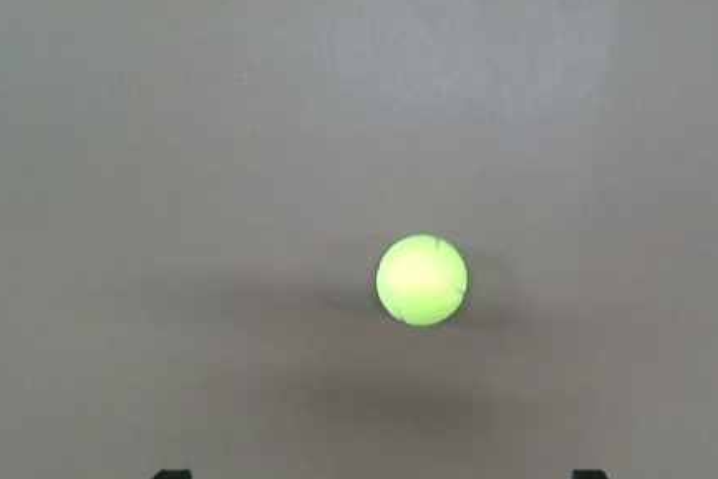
[request] Edge to edge, how wide is the tennis ball in centimeters? Roughly is fine. Write numbers in words.
[reply] seven centimetres
[request] Tell me how far into the scene the tennis ball sits, measured from the camera. Answer in centimeters. Roughly is fine. Write numbers in words.
[reply] forty-seven centimetres
